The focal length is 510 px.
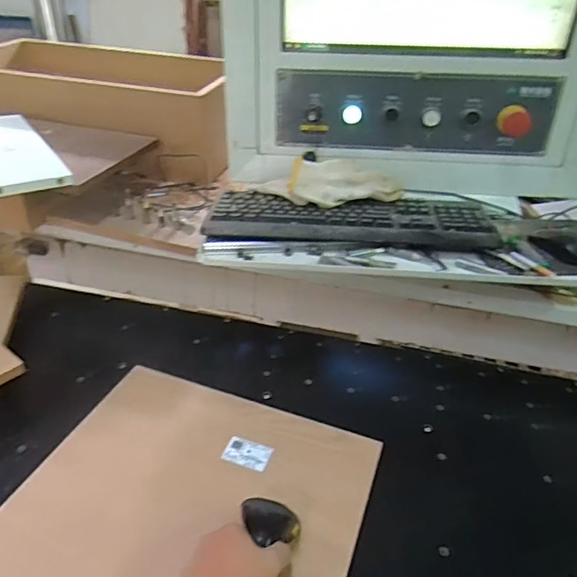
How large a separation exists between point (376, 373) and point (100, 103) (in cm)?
80.7

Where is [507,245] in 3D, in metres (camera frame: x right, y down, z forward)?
(0.330, -0.064, 0.763)

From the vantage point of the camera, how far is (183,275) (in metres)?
1.320

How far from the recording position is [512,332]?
119.7 cm

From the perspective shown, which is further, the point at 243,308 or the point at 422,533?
the point at 243,308

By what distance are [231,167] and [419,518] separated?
0.644 meters

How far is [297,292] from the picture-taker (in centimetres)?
127.7

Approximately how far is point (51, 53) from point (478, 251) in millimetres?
1256

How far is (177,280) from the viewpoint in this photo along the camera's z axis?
1330 mm

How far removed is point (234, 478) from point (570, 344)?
889 mm

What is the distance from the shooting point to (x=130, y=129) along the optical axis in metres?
1.109

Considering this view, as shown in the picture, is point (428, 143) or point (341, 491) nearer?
point (341, 491)

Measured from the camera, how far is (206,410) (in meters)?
0.735

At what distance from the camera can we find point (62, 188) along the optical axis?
0.833 metres

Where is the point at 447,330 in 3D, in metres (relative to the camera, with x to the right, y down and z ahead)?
(0.388, 0.102, 1.237)

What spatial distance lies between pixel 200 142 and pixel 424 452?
2.493 ft

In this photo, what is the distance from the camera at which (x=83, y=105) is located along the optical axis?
1093mm

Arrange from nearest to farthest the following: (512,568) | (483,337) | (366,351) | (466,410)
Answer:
(512,568) → (466,410) → (366,351) → (483,337)

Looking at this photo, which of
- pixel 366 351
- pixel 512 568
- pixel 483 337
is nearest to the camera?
pixel 512 568

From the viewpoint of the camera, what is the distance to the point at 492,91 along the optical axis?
2.653ft

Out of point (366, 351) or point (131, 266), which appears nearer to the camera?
point (366, 351)

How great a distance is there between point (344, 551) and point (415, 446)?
0.730 ft

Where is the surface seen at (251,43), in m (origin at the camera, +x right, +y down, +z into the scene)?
(-0.060, -0.391, 0.806)
